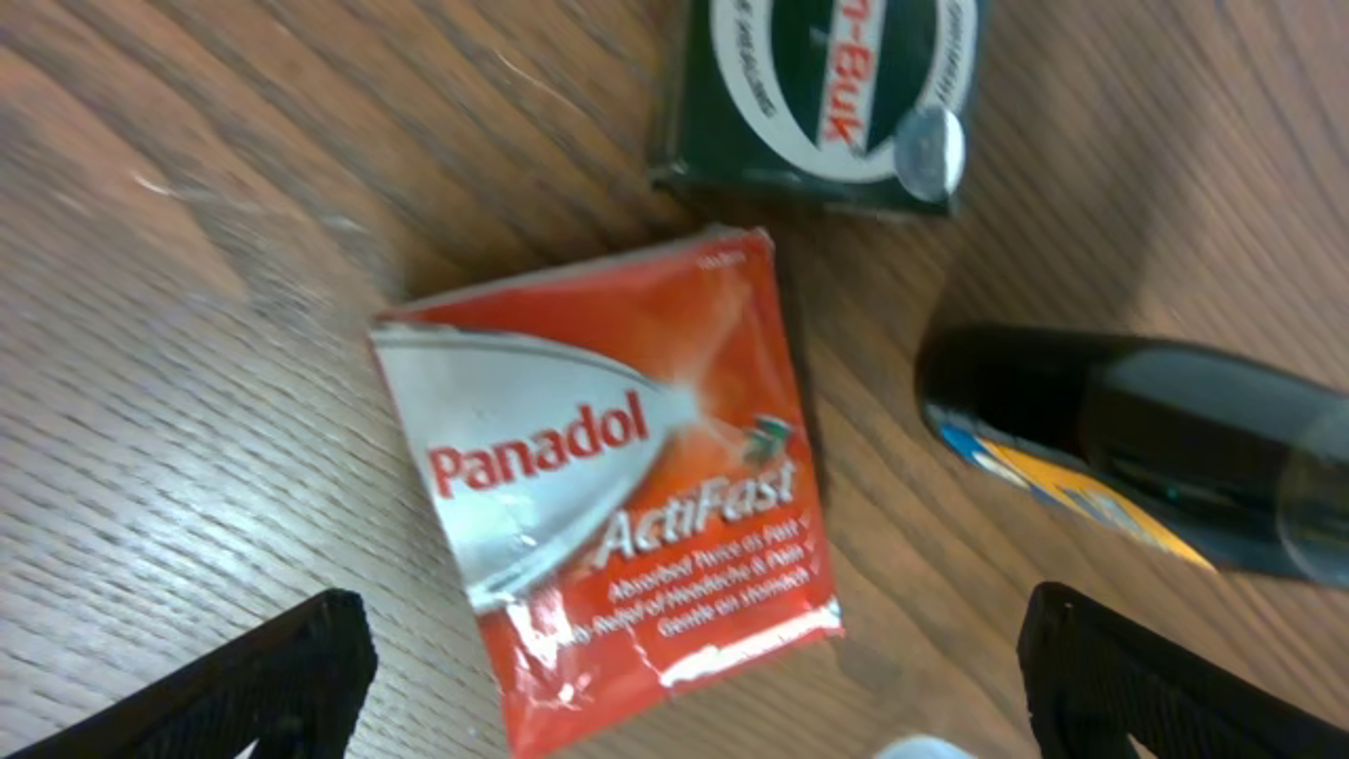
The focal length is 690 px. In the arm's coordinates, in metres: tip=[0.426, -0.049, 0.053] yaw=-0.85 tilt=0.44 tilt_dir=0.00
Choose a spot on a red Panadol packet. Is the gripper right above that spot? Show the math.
Red Panadol packet: at (593, 382)
Going straight down, the gripper lands at: (627, 550)
Offset right in the picture: about -0.005 m
Offset up in the picture: about 0.030 m
Picture right, in the arm's axes = (cos(yaw), sin(yaw)) = (cos(-0.85), sin(-0.85)) = (0.660, -0.751)
Picture up, in the arm's axes = (-sin(yaw), cos(yaw)) = (0.751, 0.660)
Move = offset right * picture right + offset up * picture up = -0.005 * (0.660, -0.751) + 0.030 * (0.751, 0.660) = (0.019, 0.024) m
Target = tip + move = (0.426, -0.049) + (0.019, 0.024) = (0.445, -0.025) m
Distance to move = sqrt(0.019^2 + 0.024^2) = 0.031 m
Lined up (within 0.02 m)? 0.031 >= 0.02, so no
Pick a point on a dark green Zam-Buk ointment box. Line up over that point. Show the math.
Dark green Zam-Buk ointment box: at (816, 95)
Going straight down, the gripper lands at: (627, 550)
Offset right in the picture: about 0.038 m
Offset up in the picture: about 0.083 m
Picture right, in the arm's axes = (cos(yaw), sin(yaw)) = (cos(-0.85), sin(-0.85)) = (0.660, -0.751)
Picture up, in the arm's axes = (-sin(yaw), cos(yaw)) = (0.751, 0.660)
Move = offset right * picture right + offset up * picture up = 0.038 * (0.660, -0.751) + 0.083 * (0.751, 0.660) = (0.087, 0.026) m
Target = tip + move = (0.426, -0.049) + (0.087, 0.026) = (0.513, -0.023) m
Distance to move = sqrt(0.087^2 + 0.026^2) = 0.091 m
Lined up before moving (within 0.02 m)? 0.091 >= 0.02, so no
